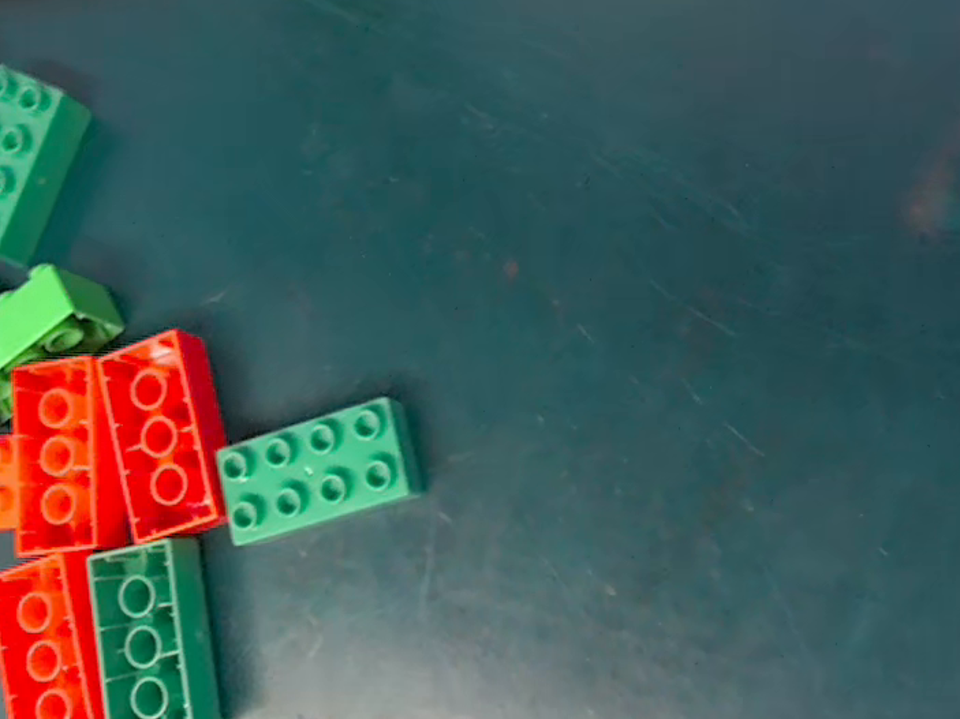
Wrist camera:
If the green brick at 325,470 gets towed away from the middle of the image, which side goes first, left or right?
left

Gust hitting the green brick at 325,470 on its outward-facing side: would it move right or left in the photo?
right

